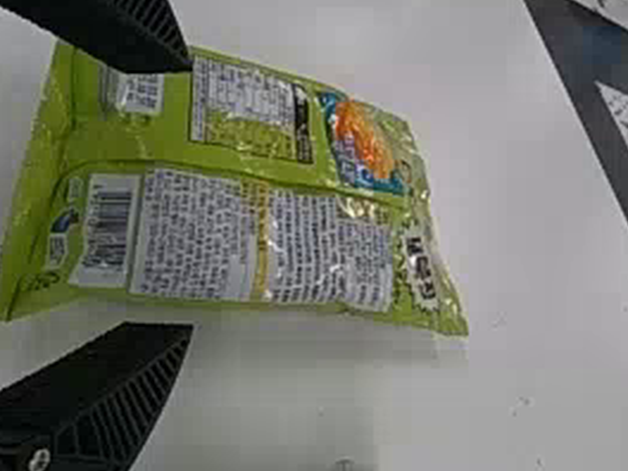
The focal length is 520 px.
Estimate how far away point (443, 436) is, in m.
0.289
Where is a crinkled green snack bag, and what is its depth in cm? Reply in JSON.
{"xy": [222, 186], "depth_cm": 24.2}
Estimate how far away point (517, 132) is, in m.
0.509
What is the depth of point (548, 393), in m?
0.343
